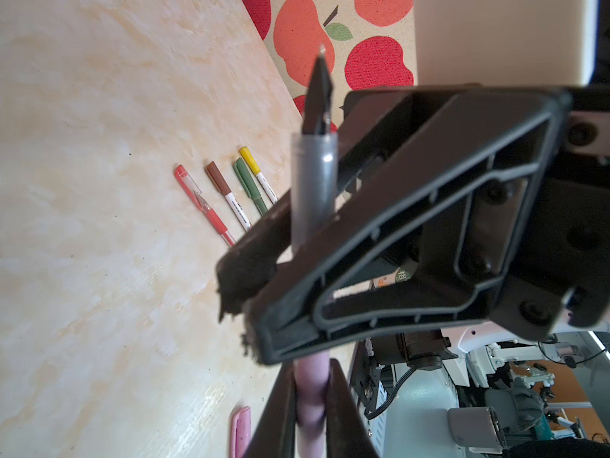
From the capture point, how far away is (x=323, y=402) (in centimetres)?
8.0

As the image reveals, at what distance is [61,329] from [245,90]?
0.410 m

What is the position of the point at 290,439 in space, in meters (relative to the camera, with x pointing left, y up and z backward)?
(0.004, -0.051, -0.067)

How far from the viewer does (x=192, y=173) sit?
0.991ft

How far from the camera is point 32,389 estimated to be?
15.7 cm

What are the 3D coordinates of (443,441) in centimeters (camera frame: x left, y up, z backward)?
(-34.7, -49.3, -64.2)

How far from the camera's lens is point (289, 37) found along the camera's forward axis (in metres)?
0.621

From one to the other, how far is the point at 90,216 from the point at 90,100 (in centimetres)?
10.8

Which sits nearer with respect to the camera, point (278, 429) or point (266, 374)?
point (278, 429)

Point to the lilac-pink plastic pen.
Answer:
(314, 182)

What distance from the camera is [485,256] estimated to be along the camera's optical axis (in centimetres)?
7.6

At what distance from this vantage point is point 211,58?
1.328ft

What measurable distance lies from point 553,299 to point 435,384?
0.830m

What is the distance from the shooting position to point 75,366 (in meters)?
0.174

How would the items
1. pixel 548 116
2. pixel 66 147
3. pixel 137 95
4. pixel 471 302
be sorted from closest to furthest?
pixel 548 116 < pixel 471 302 < pixel 66 147 < pixel 137 95

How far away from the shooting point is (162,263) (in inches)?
9.51

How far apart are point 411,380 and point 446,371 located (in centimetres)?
36.7

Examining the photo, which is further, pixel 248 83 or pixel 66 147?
pixel 248 83
